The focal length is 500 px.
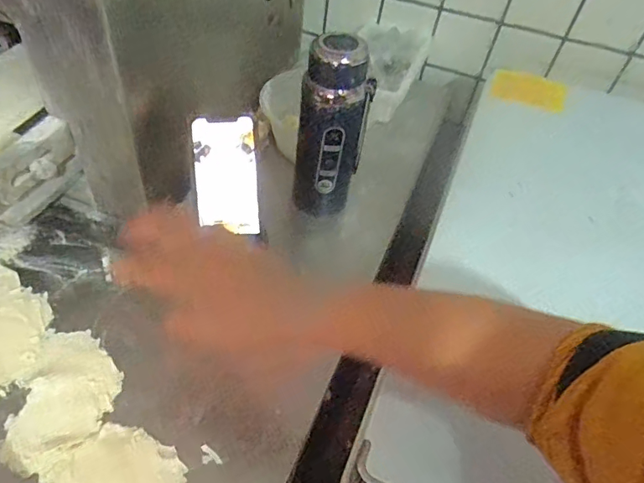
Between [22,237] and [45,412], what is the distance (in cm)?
24.3

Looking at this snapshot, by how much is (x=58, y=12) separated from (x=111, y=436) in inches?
14.95

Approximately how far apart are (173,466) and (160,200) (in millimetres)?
302

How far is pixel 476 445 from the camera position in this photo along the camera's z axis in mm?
407

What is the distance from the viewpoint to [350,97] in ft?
1.772

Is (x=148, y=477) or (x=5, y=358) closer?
(x=148, y=477)

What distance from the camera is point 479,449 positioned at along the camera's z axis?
40.7cm

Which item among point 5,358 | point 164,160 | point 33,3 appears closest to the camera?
point 33,3

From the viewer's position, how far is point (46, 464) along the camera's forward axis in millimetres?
418

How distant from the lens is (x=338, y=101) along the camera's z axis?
54.0cm

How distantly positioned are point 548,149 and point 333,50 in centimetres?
38.8

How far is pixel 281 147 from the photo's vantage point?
74.1 cm

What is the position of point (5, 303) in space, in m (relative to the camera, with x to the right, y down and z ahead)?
(-0.346, 0.067, 0.516)

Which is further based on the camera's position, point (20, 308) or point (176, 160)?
point (176, 160)

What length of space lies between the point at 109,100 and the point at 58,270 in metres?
0.219

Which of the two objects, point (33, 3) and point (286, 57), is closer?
point (33, 3)

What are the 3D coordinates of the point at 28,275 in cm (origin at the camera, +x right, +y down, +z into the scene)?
(-34.0, 3.9, 54.8)

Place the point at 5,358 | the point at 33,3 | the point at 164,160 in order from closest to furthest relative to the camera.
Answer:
the point at 33,3 → the point at 5,358 → the point at 164,160

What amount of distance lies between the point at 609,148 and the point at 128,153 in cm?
63.1

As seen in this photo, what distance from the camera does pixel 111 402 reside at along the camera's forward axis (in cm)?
46.4

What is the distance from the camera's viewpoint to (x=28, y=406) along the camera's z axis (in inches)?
17.76

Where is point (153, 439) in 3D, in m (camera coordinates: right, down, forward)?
(-0.155, 0.182, 0.445)

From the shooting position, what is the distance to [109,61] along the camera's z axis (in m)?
0.433
